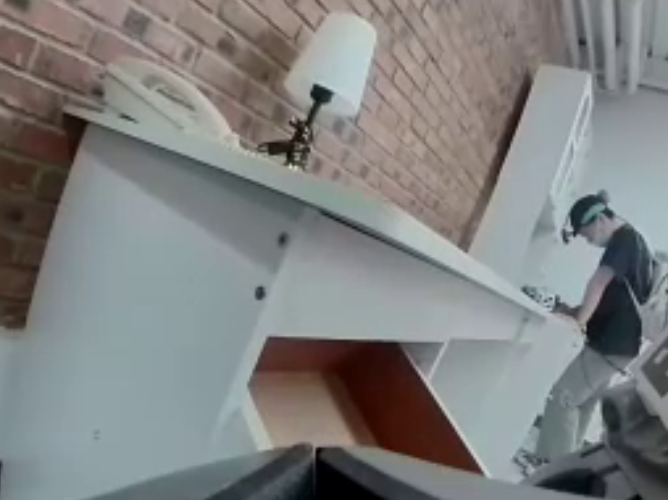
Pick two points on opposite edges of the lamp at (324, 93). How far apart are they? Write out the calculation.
Actual span ≈ 15.0 cm
Edge pixels: (289, 72), (357, 112)
Span in the image = √((357 − 289)² + (112 − 72)²) = 79 px
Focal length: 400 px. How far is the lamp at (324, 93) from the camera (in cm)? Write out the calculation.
Depth = focal length × actual span ÷ span in the image = 400 × 15.0 ÷ 79 = 75.9 cm
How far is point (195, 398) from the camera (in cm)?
24.0
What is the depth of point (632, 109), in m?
2.356
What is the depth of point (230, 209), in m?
0.252
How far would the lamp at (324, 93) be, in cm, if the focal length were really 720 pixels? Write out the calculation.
Depth = focal length × actual span ÷ span in the image = 720 × 15.0 ÷ 79 = 136.7 cm
